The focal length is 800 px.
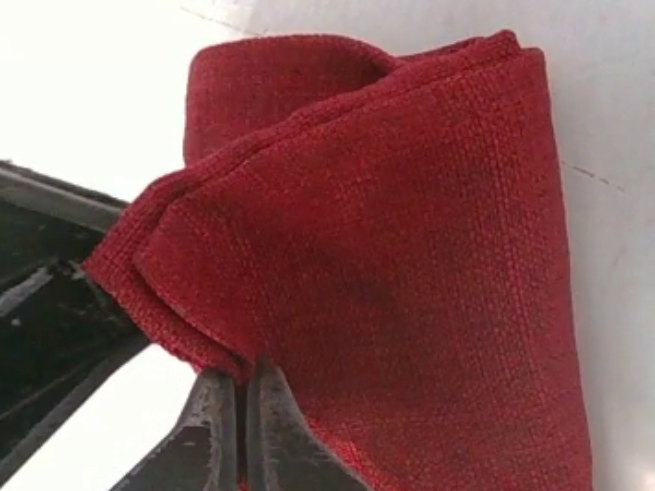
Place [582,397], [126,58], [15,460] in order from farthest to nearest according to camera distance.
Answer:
[126,58]
[582,397]
[15,460]

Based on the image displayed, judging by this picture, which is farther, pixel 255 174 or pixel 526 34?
pixel 526 34

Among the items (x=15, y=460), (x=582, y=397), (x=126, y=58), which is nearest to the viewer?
(x=15, y=460)

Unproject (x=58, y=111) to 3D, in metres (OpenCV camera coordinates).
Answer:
(-0.079, -0.039, 0.230)

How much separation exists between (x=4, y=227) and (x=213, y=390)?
4.1 centimetres

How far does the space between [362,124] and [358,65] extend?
16mm

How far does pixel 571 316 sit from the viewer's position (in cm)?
14.2

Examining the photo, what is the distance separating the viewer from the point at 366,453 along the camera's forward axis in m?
0.14

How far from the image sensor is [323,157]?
0.12 m

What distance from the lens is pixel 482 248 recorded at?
133 millimetres

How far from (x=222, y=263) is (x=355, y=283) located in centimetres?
2.2

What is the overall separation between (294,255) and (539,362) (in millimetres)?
45

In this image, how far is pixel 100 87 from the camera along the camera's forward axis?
0.712 feet

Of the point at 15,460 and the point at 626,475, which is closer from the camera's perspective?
the point at 15,460

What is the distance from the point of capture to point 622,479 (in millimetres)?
143

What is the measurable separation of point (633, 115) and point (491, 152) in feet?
0.09

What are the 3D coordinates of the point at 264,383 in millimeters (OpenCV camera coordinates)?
(-10, 22, 129)

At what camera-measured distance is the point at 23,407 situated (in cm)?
12.5

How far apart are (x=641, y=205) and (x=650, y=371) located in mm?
28

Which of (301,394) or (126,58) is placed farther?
(126,58)

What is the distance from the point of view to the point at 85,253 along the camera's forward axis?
129 mm

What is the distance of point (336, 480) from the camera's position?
0.09 metres

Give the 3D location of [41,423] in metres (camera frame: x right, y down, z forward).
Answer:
(-0.047, 0.029, 0.124)
